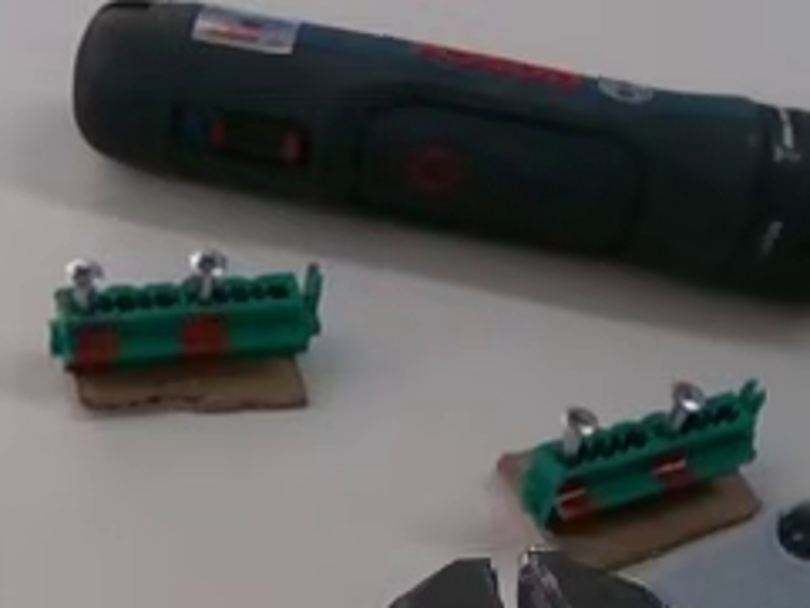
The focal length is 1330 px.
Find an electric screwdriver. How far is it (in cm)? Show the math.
Location: (774, 203)
Edge pixels: (594, 255), (630, 84)
Apparent size = √((630 - 594)² + (255 - 84)²) = 175 px
Real size ≈ 3.5 cm
Depth = focal length · real size / apparent size = 1330 · 3.5 / 175 = 26.6 cm
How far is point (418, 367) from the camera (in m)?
0.256
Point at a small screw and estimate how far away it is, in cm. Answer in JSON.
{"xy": [206, 263], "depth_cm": 23.0}
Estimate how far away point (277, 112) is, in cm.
25.6
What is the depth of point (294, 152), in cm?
25.9
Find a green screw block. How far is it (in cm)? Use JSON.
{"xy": [640, 461], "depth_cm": 22.8}
